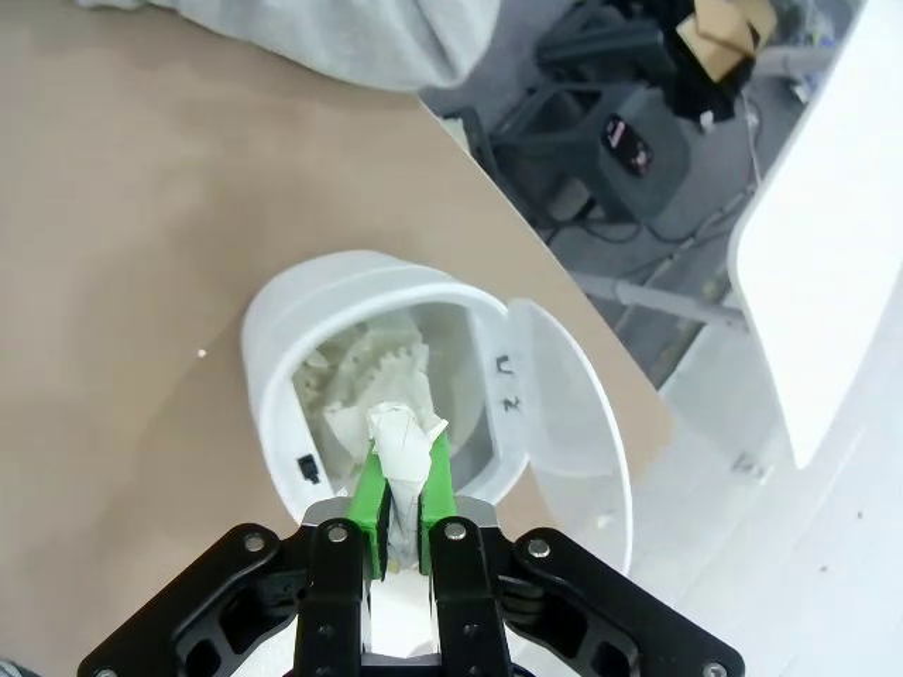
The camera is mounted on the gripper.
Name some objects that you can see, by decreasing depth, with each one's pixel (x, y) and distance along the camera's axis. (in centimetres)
- black plastic stool: [522, 136], 116.4 cm
- black plastic stool: [591, 44], 109.2 cm
- brown cardboard piece: [720, 34], 91.3 cm
- white table: [816, 257], 61.4 cm
- brown cardboard piece: [157, 168], 25.9 cm
- gray cloth: [407, 45], 25.9 cm
- white plastic trash bin: [512, 387], 25.0 cm

